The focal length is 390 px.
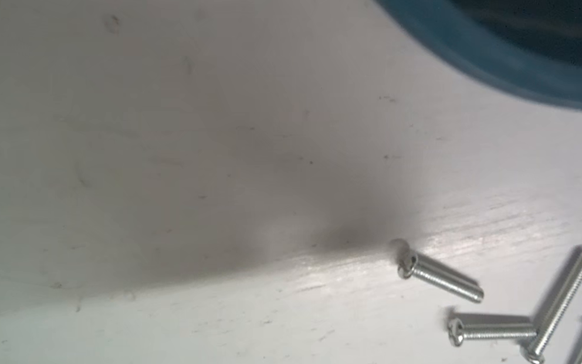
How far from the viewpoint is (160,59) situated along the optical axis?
0.393 ft

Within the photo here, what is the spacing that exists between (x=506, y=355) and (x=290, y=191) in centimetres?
10.2

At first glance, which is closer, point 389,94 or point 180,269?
point 389,94

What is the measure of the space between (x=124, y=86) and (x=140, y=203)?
32mm

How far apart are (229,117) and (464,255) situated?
0.286 feet

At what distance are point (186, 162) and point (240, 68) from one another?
0.101 feet

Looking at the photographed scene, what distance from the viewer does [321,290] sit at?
0.443ft

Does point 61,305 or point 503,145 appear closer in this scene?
point 503,145

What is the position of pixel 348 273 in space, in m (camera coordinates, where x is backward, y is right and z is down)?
(-0.132, 0.020, 0.029)

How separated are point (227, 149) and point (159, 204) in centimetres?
2.6

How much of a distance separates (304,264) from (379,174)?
3.8cm

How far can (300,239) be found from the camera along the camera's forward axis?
0.130 m

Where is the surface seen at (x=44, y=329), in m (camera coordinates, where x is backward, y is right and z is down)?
(-0.146, -0.075, 0.044)

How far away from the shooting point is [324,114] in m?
0.119

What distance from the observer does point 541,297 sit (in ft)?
0.423

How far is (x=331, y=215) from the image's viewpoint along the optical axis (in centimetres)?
12.7

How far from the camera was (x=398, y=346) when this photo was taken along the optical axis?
139mm

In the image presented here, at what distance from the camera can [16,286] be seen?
0.466ft

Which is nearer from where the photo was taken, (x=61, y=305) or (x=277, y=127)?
(x=277, y=127)

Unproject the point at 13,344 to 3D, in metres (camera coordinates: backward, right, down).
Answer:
(-0.148, -0.085, 0.049)

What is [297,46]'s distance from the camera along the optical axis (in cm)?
11.5
